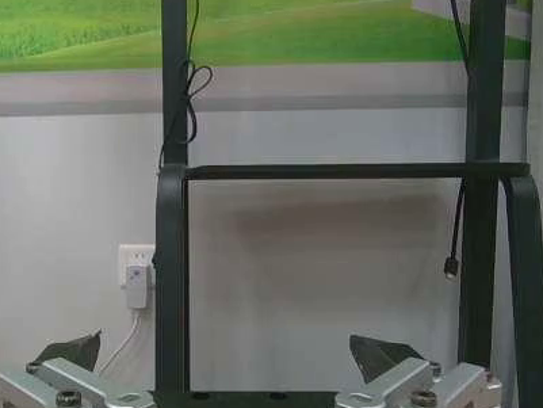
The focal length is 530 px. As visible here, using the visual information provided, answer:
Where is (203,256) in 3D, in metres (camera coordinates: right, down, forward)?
(-0.134, 0.104, 1.034)

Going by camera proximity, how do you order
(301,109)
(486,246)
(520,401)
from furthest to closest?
(301,109) > (486,246) > (520,401)

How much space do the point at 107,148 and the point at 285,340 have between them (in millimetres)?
516

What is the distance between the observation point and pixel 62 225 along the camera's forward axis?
101.4cm

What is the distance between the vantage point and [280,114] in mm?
1028

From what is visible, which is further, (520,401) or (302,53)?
(302,53)

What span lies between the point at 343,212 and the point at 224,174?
1.241 feet

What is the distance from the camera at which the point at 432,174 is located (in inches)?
29.87

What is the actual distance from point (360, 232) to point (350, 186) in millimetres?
91

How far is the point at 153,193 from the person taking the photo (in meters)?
1.02

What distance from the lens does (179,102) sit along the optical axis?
2.872ft

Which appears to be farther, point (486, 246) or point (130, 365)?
point (130, 365)

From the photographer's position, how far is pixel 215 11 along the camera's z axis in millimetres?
1006

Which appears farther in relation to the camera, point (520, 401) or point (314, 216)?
point (314, 216)

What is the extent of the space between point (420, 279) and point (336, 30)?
0.50m

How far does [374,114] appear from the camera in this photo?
1039 mm

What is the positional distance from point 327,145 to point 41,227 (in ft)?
1.92

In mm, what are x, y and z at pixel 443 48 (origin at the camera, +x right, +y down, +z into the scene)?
(314, -287, 1037)

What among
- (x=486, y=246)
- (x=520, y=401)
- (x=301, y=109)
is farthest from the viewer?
(x=301, y=109)

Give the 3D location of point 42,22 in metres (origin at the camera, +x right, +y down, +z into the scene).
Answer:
(-0.440, -0.352, 0.984)

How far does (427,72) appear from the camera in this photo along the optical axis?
1039 mm

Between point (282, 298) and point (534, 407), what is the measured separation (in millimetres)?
447

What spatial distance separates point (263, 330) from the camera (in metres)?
1.05
